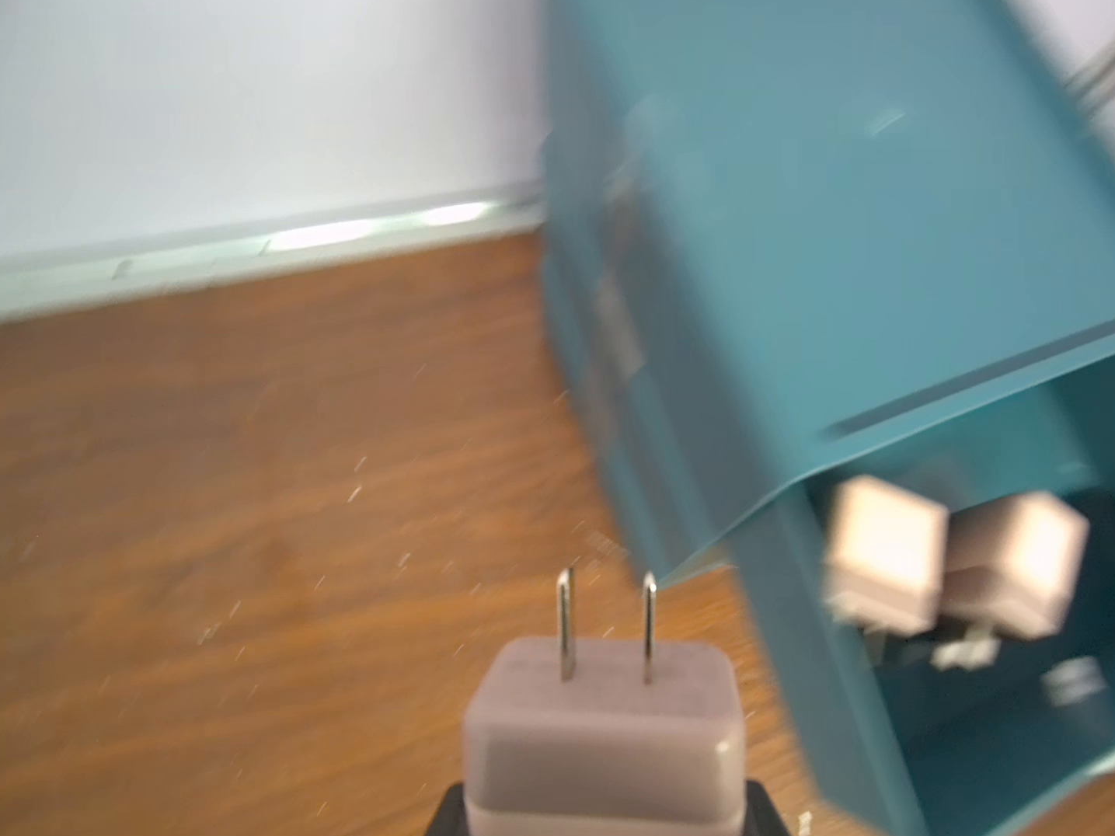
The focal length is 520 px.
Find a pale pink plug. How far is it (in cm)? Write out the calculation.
Position in the image: (601, 741)
Edges: (463, 745), (745, 745)
Apparent span = 745 - 463 = 282 px
True span ~ 3.6 cm
Depth = focal length * true span / apparent span = 520 * 3.6 / 282 = 6.6 cm
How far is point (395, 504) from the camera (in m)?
0.352
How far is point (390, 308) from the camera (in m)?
0.396
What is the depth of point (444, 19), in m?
0.310
